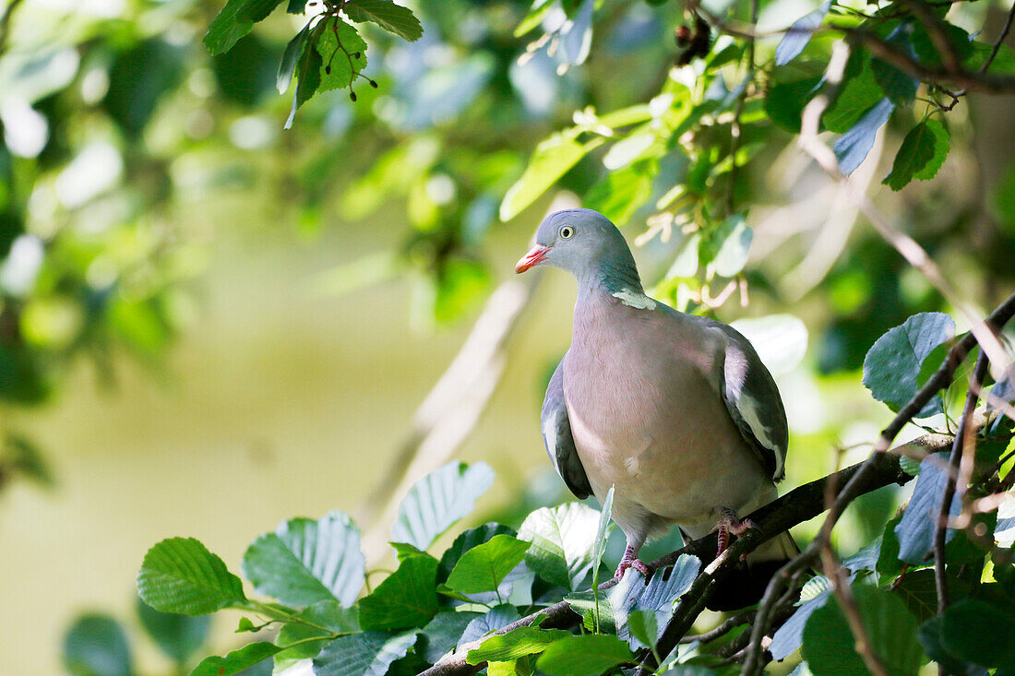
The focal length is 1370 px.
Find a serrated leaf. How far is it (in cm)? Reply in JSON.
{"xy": [879, 631], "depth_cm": 81.0}
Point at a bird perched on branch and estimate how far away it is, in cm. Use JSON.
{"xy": [658, 407], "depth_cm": 111.5}
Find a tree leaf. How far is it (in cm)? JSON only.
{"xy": [307, 562], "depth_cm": 111.0}
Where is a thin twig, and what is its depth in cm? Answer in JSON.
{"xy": [952, 482], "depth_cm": 82.8}
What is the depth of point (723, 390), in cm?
113.4
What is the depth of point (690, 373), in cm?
112.4
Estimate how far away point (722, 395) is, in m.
1.14
